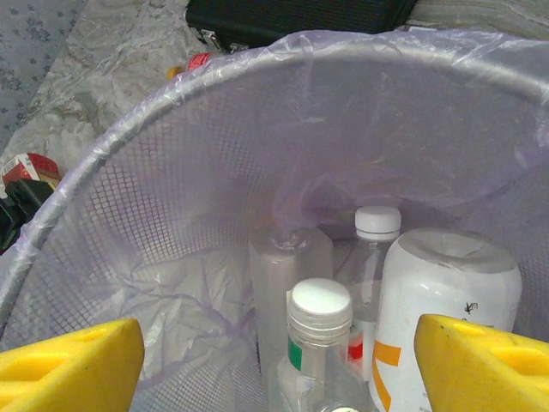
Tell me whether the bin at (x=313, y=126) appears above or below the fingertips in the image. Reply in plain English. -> The bin at (x=313, y=126) appears above the fingertips in the image.
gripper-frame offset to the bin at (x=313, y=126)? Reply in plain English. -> Using the gripper's own axes, the move from the fingertips to the bin at (x=313, y=126) is 1.6 centimeters to the right, 4.1 centimeters up and 7.6 centimeters forward.
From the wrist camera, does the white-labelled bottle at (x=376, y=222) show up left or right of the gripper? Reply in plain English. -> With the gripper as reference, the white-labelled bottle at (x=376, y=222) sits to the right.
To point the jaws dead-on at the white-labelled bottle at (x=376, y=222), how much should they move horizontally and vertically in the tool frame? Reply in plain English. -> The in-plane displacement from the gripper axis to the white-labelled bottle at (x=376, y=222) amounts to 7.0 centimeters to the right and 3.8 centimeters down.
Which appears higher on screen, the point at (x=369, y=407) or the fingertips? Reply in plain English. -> In the frame, the fingertips appear higher than the point at (x=369, y=407).
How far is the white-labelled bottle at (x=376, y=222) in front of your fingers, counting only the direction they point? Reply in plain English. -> To be level with the white-labelled bottle at (x=376, y=222), the gripper must still advance 13.7 centimeters.
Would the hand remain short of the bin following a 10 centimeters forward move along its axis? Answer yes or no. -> no
